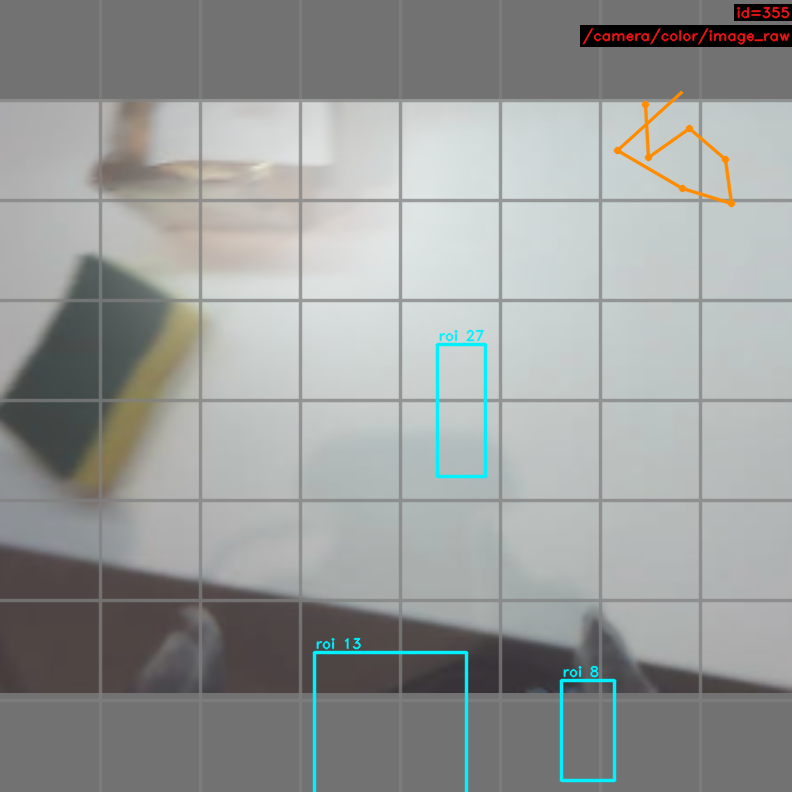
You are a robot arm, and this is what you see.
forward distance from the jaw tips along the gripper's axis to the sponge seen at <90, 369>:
264 millimeters
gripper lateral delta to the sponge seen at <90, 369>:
Left: 190 millimeters
